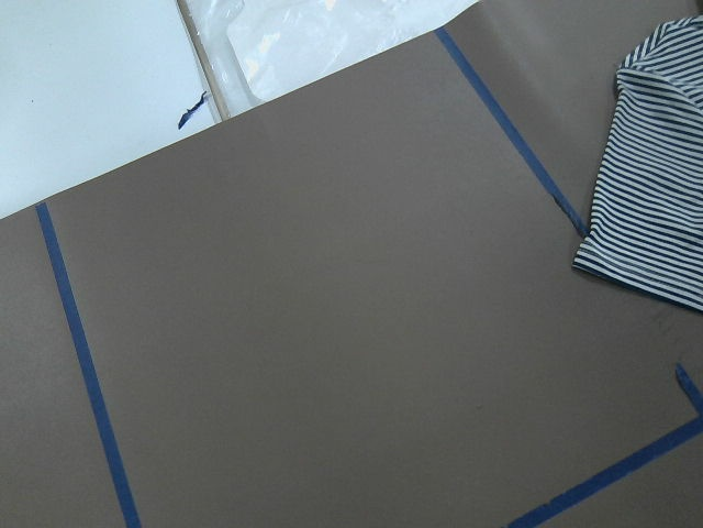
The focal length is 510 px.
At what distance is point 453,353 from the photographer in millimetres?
391

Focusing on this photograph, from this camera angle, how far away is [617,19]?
1.594 ft

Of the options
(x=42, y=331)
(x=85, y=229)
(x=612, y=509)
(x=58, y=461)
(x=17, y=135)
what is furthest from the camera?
(x=17, y=135)

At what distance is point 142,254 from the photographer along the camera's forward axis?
0.433m

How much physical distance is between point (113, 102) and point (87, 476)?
43.3 centimetres

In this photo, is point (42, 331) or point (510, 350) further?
point (42, 331)

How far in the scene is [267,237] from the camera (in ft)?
1.417

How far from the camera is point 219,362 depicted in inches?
15.71

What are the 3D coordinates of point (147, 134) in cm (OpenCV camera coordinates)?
(-23.7, -15.3, 59.3)

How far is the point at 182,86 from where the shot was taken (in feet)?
2.011

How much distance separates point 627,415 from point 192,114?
20.93 inches

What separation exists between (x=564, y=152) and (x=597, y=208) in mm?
59

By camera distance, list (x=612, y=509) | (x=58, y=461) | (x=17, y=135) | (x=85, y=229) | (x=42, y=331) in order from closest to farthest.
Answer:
(x=612, y=509), (x=58, y=461), (x=42, y=331), (x=85, y=229), (x=17, y=135)

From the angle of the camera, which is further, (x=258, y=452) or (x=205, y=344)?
(x=205, y=344)

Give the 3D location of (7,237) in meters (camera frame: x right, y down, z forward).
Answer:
(-0.302, -0.026, 0.446)

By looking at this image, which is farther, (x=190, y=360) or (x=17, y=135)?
(x=17, y=135)

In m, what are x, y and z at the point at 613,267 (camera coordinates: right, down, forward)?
(0.206, 0.001, 0.402)

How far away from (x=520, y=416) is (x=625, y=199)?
20.1cm

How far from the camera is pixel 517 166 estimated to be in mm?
440

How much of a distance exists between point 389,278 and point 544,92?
8.90 inches

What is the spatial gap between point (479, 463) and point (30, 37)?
2.382 feet

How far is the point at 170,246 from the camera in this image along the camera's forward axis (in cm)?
43.4

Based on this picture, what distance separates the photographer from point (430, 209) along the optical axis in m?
0.432
